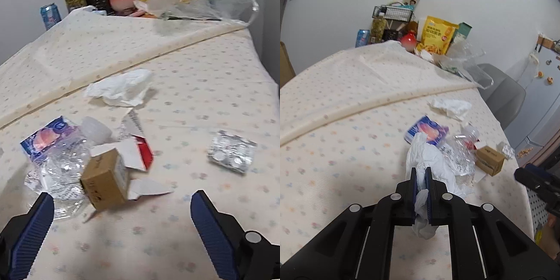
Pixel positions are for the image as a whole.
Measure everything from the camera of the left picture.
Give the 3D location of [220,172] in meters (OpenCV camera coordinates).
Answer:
(0.079, 0.032, 0.207)

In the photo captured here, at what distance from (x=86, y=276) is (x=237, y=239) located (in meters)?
0.134

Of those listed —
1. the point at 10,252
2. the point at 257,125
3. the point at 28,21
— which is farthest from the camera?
the point at 28,21

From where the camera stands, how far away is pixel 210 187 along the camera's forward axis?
0.198 meters

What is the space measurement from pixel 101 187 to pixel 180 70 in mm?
263

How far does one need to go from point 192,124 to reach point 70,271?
0.205 metres

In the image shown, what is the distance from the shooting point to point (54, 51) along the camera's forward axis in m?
0.515

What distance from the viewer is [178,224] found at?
0.178 m

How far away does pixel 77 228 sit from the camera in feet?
0.612

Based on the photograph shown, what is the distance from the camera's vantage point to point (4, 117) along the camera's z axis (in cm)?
31.3

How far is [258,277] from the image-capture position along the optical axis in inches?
2.14

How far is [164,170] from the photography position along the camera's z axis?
0.220 metres

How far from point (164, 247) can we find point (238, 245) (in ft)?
0.344

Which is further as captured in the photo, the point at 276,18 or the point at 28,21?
the point at 28,21

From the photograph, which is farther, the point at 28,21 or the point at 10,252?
the point at 28,21

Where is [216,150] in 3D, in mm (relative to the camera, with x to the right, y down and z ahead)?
(72, 10, 201)

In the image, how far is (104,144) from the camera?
214mm

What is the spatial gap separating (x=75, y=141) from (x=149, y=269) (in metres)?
0.152

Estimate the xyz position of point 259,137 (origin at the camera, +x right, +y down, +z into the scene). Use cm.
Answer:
(13.8, -0.2, 22.9)

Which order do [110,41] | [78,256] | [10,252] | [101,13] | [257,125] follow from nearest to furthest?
[10,252] < [78,256] < [257,125] < [110,41] < [101,13]

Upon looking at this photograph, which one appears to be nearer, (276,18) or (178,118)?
(178,118)

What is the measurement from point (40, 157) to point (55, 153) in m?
0.020

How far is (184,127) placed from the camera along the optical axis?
25.8 centimetres
